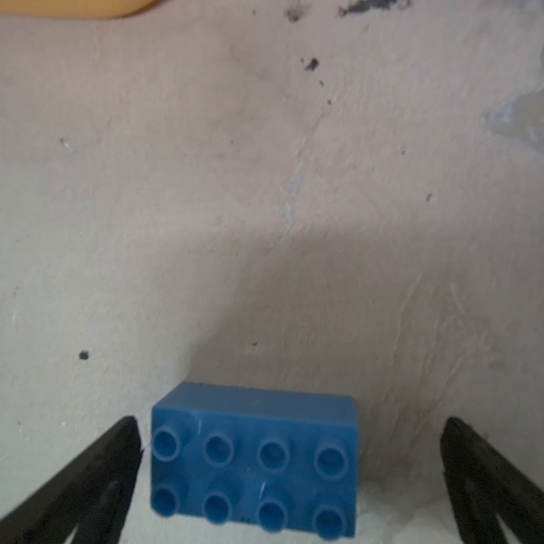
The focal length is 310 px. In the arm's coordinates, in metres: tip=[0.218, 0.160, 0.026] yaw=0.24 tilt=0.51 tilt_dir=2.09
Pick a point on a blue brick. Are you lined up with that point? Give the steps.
Blue brick: at (252, 452)
Where the gripper would land: (287, 443)
Offset right in the image ≈ -0.009 m
Offset up in the image ≈ 0.000 m
Image right, in the arm's axes = (cos(yaw), sin(yaw)) = (cos(0.24), sin(0.24)) = (0.971, 0.238)
Image up, in the arm's axes = (-sin(yaw), cos(yaw)) = (-0.238, 0.971)
Move = offset right × image right + offset up × image up = -0.009 × (0.971, 0.238) + 0.000 × (-0.238, 0.971) = (-0.009, -0.002) m
Goal = tip + move = (0.218, 0.160) + (-0.009, -0.002) = (0.209, 0.158) m
Distance to move = √((-0.009)² + (-0.002)²) = 0.009 m
Lined up (within 0.02 m)? 0.009 < 0.02, so yes
